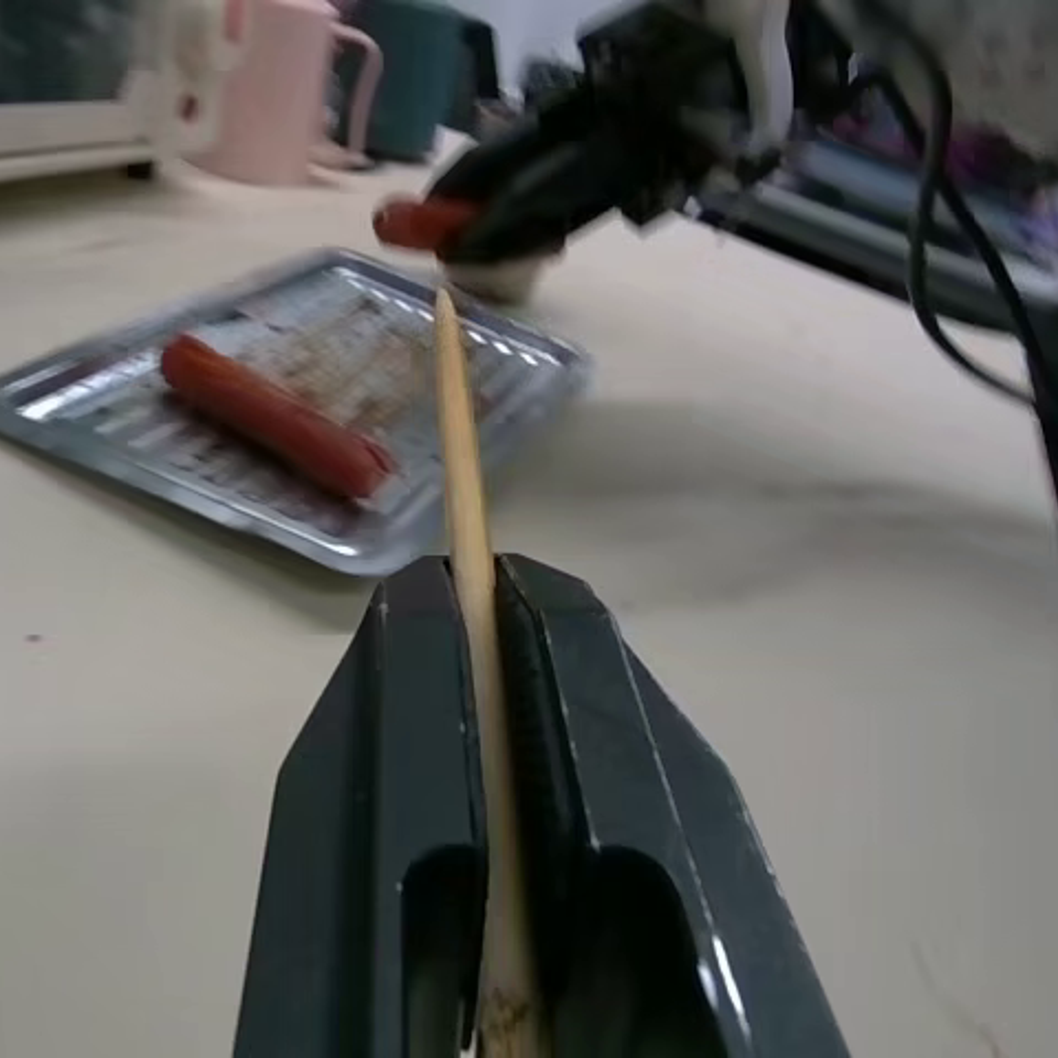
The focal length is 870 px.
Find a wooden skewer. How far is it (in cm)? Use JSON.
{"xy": [510, 1008], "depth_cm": 6.4}
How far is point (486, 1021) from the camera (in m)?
0.06
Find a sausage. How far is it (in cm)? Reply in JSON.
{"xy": [221, 386], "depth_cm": 26.4}
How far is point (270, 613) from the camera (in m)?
0.21
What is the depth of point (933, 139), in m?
0.29
